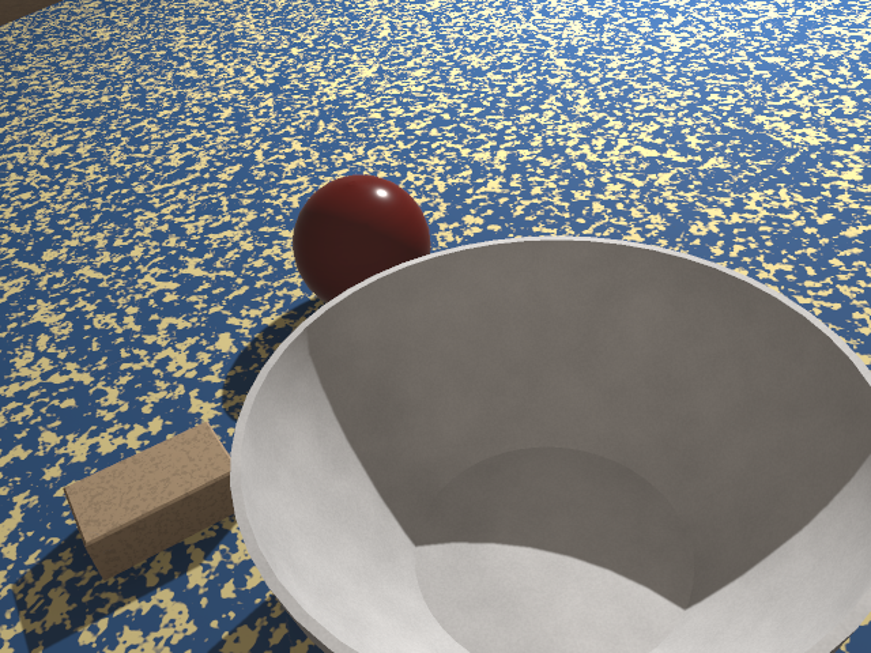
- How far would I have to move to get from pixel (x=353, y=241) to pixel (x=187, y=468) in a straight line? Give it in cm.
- 11.3 cm
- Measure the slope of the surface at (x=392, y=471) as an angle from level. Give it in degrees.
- 47 degrees
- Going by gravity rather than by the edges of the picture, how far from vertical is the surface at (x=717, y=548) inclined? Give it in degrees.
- 47 degrees
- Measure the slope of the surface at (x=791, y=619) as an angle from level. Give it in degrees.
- 56 degrees
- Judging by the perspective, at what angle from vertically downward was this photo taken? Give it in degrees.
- 52 degrees
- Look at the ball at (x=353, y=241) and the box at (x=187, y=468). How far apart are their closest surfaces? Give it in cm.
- 7.9 cm
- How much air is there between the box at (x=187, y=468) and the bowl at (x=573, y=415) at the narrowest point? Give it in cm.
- 3.7 cm
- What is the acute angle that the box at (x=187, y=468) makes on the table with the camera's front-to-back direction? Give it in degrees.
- 60 degrees
